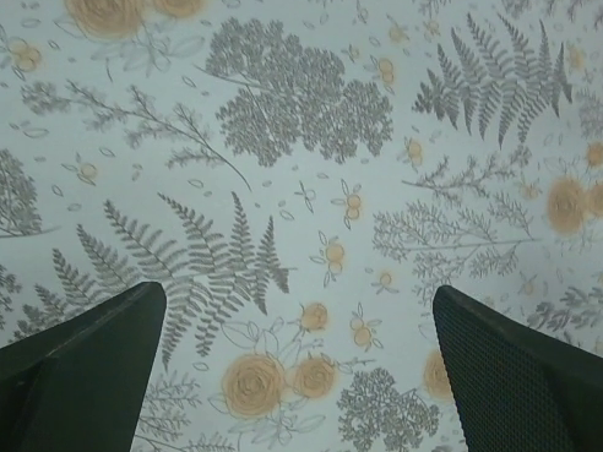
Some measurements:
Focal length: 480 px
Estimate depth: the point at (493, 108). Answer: 14.4 inches
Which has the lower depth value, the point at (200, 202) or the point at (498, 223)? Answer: the point at (200, 202)
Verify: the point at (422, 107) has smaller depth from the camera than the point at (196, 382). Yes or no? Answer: no
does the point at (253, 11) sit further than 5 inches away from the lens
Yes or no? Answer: yes
